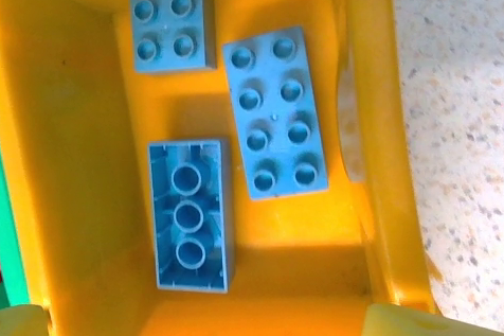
If y counts upward from the bottom of the image, does max(y of the blue brick at pixel <190, 172>, y of the blue lego at pixel <267, 65>) equal the y of the blue brick at pixel <190, 172>?
No.
Coming at the blue lego at pixel <267, 65> from the side opposite the blue brick at pixel <190, 172>: is that the right or left in the camera image?
Right.
If y grows downward from the top of the photo, does the blue lego at pixel <267, 65> have a bigger y than the blue brick at pixel <190, 172>?
No.
If a robot misplaced the blue brick at pixel <190, 172> onto the blue lego at pixel <267, 65>'s location, which direction in the image fixes it, right or left?
Left.
